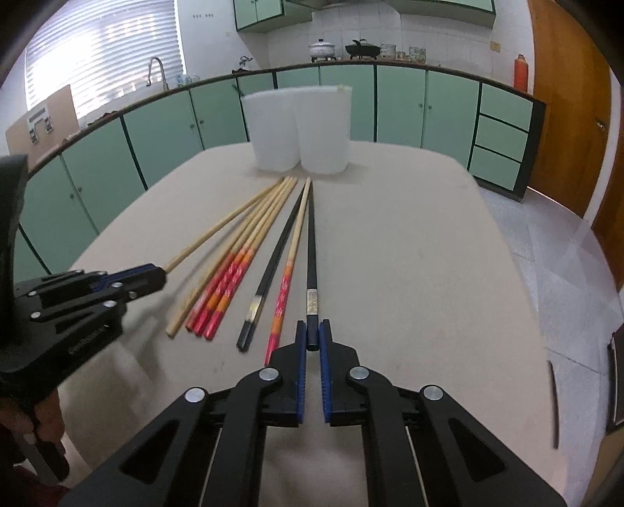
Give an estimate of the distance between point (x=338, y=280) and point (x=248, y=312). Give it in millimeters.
70
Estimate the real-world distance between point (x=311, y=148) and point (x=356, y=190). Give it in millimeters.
91
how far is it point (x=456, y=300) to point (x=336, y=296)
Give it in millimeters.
92
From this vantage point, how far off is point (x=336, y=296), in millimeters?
169
